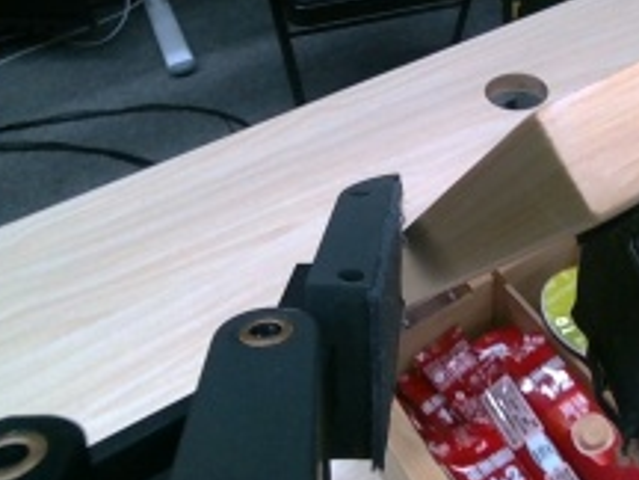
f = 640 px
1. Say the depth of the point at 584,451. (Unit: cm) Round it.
The point at 584,451 sits about 22 cm away.
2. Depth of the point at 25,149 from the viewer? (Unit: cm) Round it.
It's about 164 cm away.
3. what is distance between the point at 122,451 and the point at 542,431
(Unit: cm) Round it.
That's roughly 20 cm.
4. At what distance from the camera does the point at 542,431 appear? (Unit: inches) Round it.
Its depth is about 9 in.
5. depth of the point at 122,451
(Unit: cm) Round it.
The camera is 7 cm from the point at 122,451.
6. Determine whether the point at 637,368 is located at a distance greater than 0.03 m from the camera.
yes
